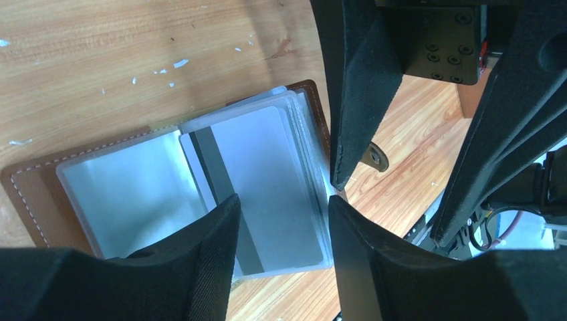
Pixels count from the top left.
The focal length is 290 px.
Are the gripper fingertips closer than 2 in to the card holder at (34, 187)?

No.

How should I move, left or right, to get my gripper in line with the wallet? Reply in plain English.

With the gripper as reference, the wallet sits to the left.

